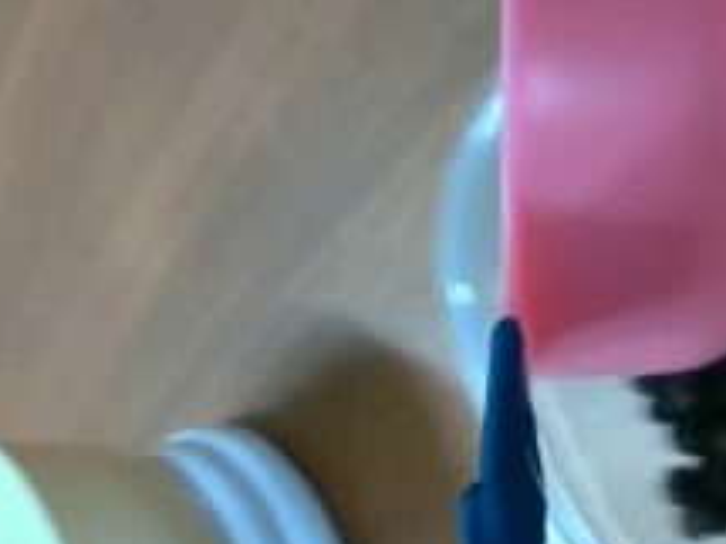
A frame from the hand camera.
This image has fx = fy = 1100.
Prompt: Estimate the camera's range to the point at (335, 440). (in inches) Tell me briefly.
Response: The estimated depth of the point at (335, 440) from the camera is 15.8 in.

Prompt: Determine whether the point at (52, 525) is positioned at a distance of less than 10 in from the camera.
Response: no

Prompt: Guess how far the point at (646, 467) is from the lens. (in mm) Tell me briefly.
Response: The depth of the point at (646, 467) is 215 mm.

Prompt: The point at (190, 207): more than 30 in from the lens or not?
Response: no

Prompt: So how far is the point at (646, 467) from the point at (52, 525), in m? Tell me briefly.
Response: Between the point at (646, 467) and the point at (52, 525), the distance is 0.202 m.

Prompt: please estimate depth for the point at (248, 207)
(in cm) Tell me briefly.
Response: The distance from the camera to the point at (248, 207) is 43.3 cm.

